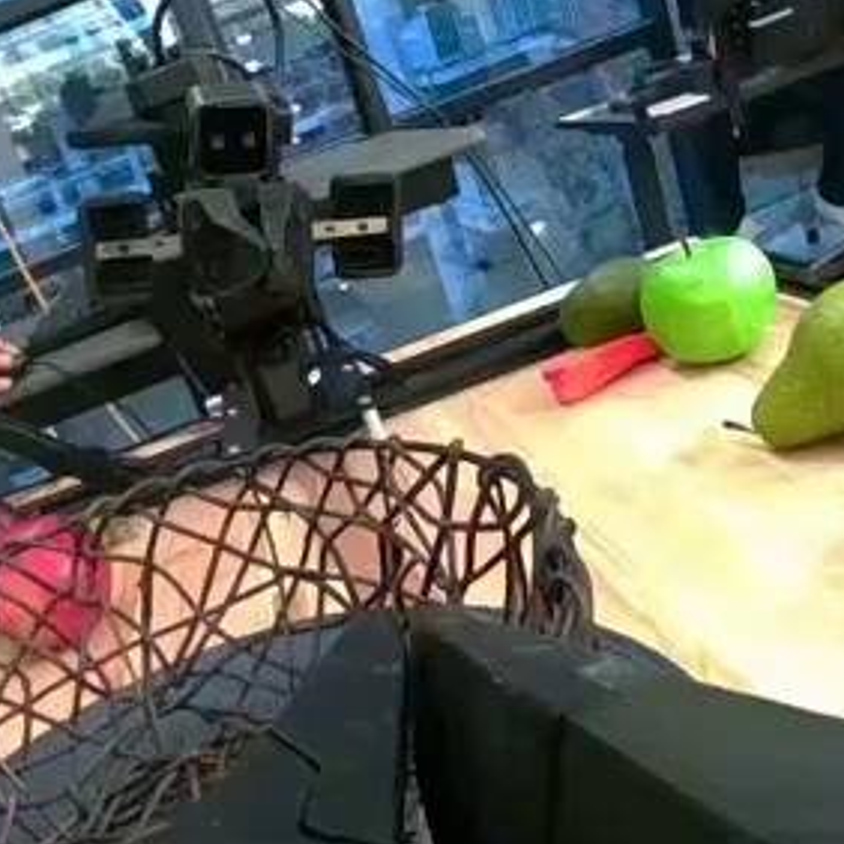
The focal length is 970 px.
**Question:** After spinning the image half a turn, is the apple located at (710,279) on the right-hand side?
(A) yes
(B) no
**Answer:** (B)

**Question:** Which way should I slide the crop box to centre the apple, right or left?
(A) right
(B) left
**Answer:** (A)

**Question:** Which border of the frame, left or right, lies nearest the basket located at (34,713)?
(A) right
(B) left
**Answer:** (B)

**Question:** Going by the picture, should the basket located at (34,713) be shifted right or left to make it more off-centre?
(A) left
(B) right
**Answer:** (A)

